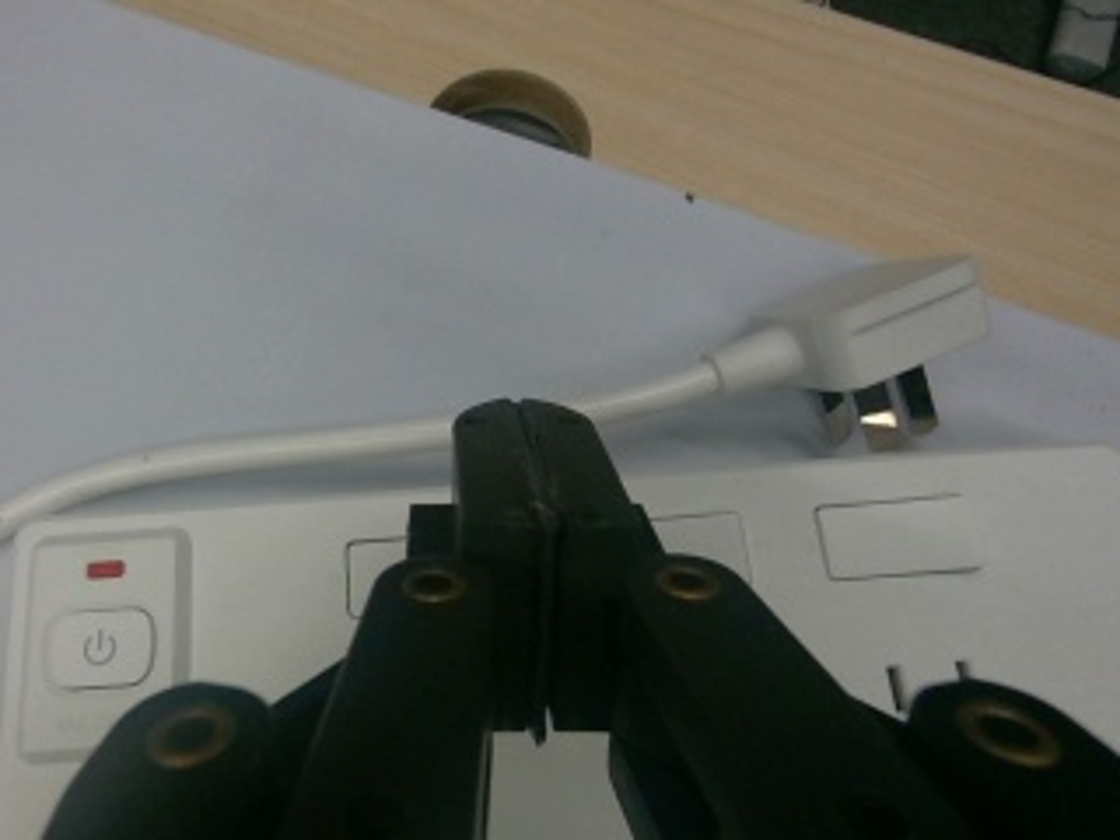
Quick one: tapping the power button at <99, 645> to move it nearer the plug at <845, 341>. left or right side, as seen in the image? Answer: left
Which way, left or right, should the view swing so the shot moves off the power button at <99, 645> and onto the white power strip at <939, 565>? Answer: right
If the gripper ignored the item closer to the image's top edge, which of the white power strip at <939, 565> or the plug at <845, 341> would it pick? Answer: the white power strip
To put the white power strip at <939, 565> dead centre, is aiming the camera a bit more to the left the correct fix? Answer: no
